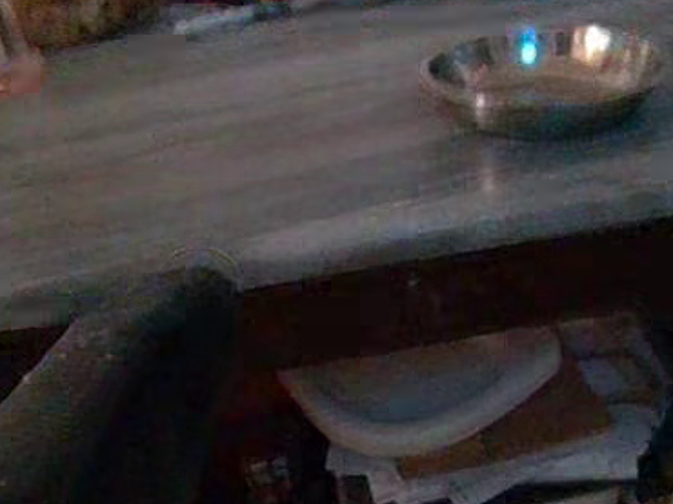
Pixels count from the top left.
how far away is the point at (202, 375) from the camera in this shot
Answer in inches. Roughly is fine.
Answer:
4 in
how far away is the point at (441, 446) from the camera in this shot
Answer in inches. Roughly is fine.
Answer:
30 in
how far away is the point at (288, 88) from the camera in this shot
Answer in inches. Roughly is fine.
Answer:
21 in
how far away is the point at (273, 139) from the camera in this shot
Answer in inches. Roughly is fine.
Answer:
18 in
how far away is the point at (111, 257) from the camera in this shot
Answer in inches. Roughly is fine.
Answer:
14 in
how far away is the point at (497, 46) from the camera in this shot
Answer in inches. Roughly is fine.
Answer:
18 in
